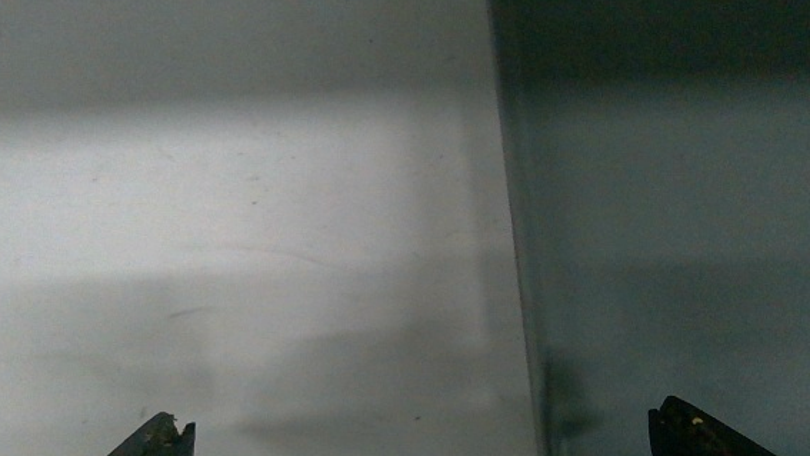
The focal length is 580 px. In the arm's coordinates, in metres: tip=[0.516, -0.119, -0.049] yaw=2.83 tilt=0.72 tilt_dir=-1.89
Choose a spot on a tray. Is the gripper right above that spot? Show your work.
Tray: at (669, 228)
Spot straight below the gripper: (411, 423)
Gap right in the picture ≈ 0.055 m
Gap up in the picture ≈ 0.039 m
Picture right, in the arm's axes = (cos(yaw), sin(yaw)) = (cos(2.83), sin(2.83)) = (-0.952, 0.307)
Picture up, in the arm's axes = (-sin(yaw), cos(yaw)) = (-0.307, -0.952)
Move = gap right × picture right + gap up × picture up = 0.055 × (-0.952, 0.307) + 0.039 × (-0.307, -0.952) = (-0.064, -0.020) m
Target = tip + move = (0.516, -0.119) + (-0.064, -0.020) = (0.452, -0.139) m
Length of the move = √((-0.064)² + (-0.020)²) = 0.067 m
Lined up (within 0.02 m)? 0.067 ≥ 0.02, so no
